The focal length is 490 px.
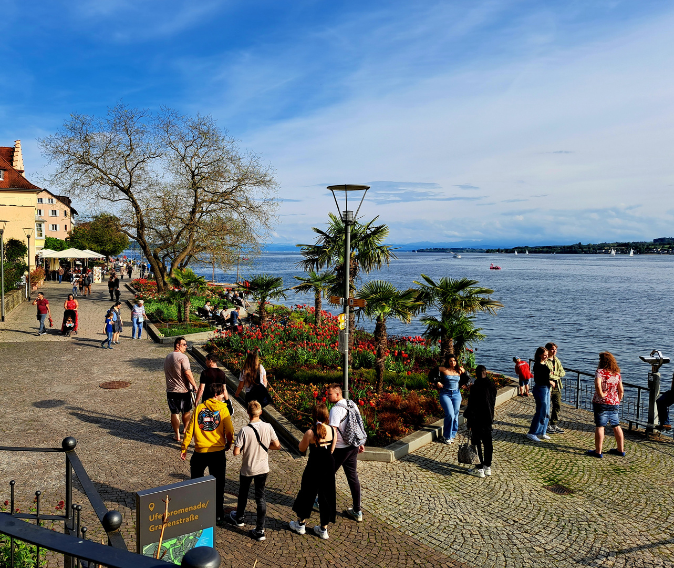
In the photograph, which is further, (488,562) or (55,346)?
(55,346)

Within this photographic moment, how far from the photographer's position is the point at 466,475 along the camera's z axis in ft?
25.7

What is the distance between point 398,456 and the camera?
8453 mm

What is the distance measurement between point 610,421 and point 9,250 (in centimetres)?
3684

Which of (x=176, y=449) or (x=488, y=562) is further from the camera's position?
(x=176, y=449)

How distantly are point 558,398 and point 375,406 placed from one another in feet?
12.3

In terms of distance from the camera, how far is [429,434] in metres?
9.25

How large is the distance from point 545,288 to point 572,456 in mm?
73990

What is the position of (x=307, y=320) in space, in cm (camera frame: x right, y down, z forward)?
(-126, 154, 2084)

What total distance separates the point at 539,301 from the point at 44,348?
53512 mm

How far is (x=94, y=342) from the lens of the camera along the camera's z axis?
18078 mm

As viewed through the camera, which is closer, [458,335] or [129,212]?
[458,335]

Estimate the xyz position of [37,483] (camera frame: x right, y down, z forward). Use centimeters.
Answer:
(-423, 281, 695)

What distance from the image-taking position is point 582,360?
26.0 metres

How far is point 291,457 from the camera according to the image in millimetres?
8344

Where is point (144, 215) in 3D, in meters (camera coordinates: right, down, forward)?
(-12.36, -4.37, 31.73)

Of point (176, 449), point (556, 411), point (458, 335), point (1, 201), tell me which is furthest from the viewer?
point (1, 201)

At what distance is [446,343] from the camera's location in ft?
42.1

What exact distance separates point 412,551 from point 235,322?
14547mm

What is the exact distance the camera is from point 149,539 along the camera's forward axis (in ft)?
11.7

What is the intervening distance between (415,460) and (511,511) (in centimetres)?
201

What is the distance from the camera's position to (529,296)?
211ft

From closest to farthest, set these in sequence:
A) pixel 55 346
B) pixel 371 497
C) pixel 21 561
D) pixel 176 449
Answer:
pixel 21 561 → pixel 371 497 → pixel 176 449 → pixel 55 346
